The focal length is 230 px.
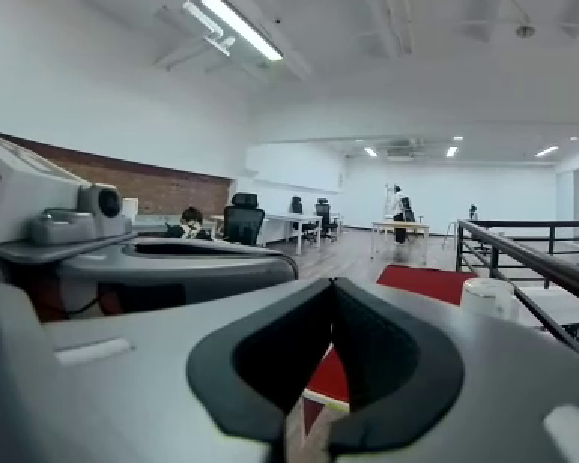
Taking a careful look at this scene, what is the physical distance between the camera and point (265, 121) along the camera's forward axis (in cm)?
354.0

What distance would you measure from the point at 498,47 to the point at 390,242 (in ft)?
16.054

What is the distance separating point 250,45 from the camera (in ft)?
7.414

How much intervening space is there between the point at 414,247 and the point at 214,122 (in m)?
5.099

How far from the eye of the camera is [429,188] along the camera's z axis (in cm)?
542.6

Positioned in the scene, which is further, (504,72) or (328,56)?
(328,56)

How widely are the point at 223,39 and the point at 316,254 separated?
381.6 cm

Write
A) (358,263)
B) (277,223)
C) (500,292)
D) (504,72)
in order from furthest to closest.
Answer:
1. (277,223)
2. (358,263)
3. (504,72)
4. (500,292)

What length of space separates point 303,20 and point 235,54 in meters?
1.078

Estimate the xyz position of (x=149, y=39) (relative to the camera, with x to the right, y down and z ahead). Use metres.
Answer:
(-1.941, -2.223, 2.047)

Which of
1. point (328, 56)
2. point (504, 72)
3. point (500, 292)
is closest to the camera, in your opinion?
point (500, 292)

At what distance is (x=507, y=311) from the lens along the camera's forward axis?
13.62 inches

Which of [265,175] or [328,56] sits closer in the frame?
[328,56]

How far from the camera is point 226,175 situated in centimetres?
370.6

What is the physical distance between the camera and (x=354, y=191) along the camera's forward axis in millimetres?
6566

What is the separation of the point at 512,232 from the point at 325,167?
539.6cm

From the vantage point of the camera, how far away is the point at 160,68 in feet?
7.625

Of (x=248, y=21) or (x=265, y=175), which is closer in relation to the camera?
(x=248, y=21)

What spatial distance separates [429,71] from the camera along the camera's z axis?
2.010 meters

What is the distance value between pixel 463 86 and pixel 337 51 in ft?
5.915

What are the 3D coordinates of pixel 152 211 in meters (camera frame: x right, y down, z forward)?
(-1.825, -0.189, 2.907)

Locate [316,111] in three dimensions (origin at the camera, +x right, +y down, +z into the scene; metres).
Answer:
(0.360, -1.754, 2.994)

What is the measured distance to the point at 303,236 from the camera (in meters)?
5.697
